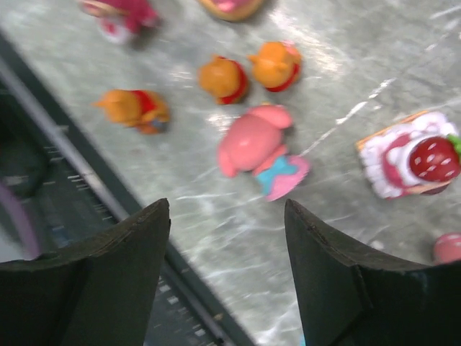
**Question:** Looking down the gripper's axis, how far ahead of the tips is the pink figurine at <252, 145>?
(A) 1.3cm (B) 0.7cm (C) 2.5cm (D) 4.8cm
**Answer:** D

**Question:** is it lined up with the pink figurine at <252, 145> within 3cm or not
(A) No (B) Yes
**Answer:** B

**Question:** The pink toy at <447, 249> left of the gripper?
(A) Yes (B) No
**Answer:** B

